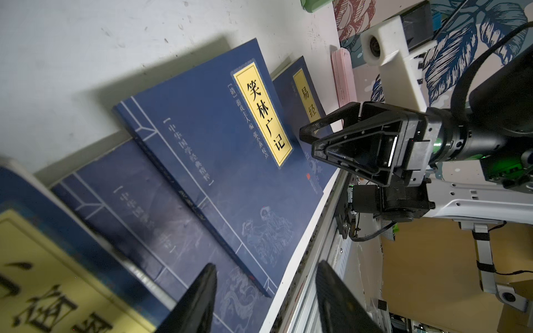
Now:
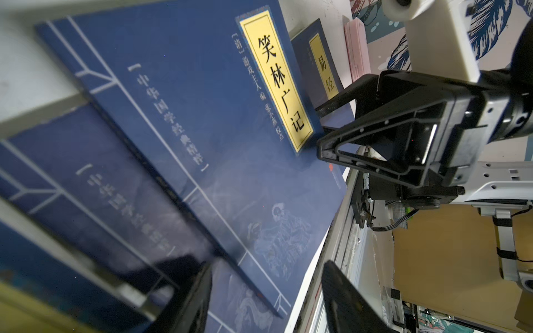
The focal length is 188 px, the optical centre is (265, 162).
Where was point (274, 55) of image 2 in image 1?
[259, 94]
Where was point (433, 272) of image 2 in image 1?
[421, 284]
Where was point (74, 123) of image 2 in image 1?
[113, 158]
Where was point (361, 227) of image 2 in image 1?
[344, 238]
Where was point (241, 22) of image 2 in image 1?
[234, 75]
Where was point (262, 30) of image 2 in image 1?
[249, 77]
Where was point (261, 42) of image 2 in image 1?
[249, 86]
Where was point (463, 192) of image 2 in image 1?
[434, 207]
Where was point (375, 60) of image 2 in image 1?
[361, 83]
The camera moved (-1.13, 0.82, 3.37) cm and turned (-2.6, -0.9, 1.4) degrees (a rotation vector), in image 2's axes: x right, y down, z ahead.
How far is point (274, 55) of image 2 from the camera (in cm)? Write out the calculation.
In image 1: (259, 94)
Lens distortion: small, but non-square pixels can throw off triangulation
Estimated depth ≈ 14.0 cm
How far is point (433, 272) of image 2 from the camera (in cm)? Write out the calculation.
In image 1: (421, 284)
Lens distortion: small, but non-square pixels can throw off triangulation
Estimated depth ≈ 86.1 cm
